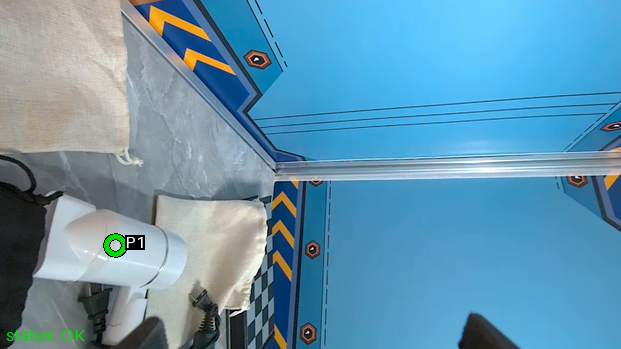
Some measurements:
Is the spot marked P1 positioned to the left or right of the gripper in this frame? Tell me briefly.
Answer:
Left, no doubt.
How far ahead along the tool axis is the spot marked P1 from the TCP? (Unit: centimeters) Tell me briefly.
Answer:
I'd say 16.4 cm.
